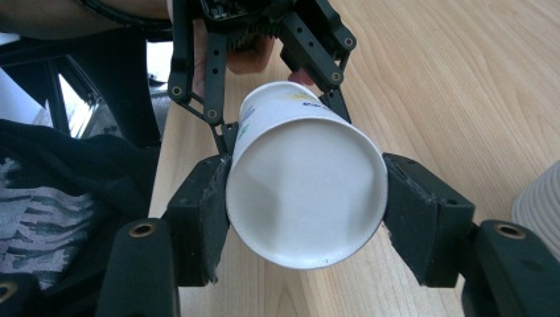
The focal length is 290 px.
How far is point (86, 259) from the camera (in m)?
0.25
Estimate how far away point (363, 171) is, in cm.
8.7
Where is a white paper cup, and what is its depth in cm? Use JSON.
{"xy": [305, 189], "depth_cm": 8.7}
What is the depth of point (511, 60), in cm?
29.0
